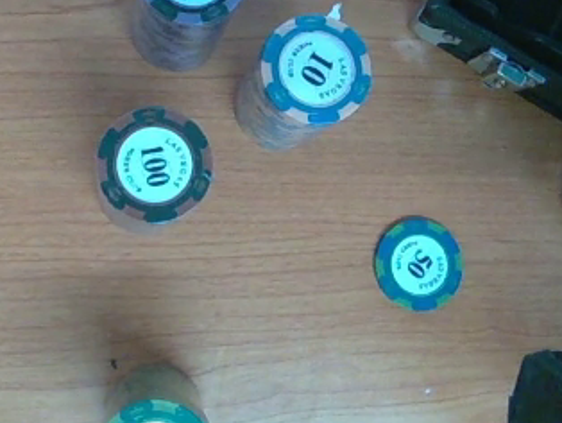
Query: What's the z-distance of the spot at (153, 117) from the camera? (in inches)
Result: 9.2 inches
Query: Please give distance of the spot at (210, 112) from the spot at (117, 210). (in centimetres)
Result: 9.1 centimetres
